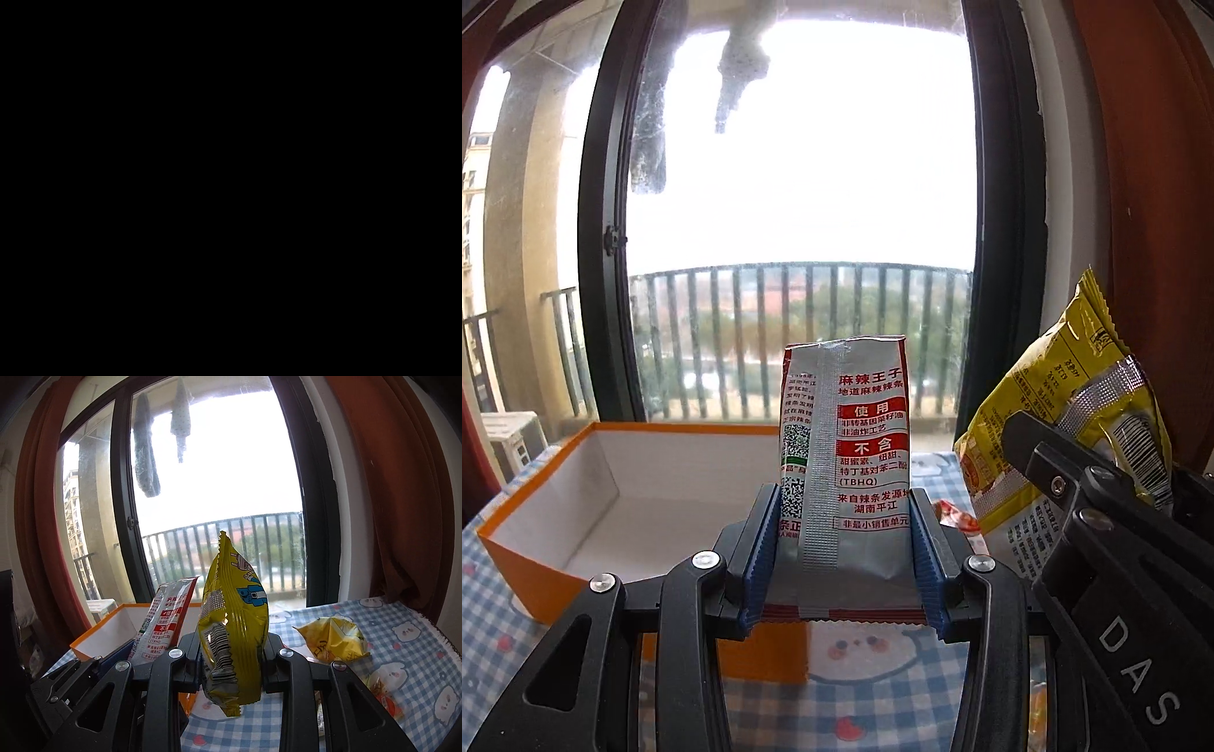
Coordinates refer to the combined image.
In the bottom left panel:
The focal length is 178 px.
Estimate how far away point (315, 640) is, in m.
0.27
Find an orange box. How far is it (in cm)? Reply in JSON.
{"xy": [112, 633], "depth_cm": 38.8}
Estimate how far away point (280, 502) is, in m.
0.61
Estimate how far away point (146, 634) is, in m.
0.14
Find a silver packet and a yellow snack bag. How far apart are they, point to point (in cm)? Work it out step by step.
Silver packet: at (166, 622), depth ≈ 15.0 cm
Yellow snack bag: at (233, 622), depth ≈ 8.0 cm
Offset in the image plane ≈ 6.3 cm
Depth offset = 15.0 − 8.0 = 7.0 cm
Total distance = √(offset in the image plane² + depth offset²) = √(6.3² + 7.0²) = 9.4 cm
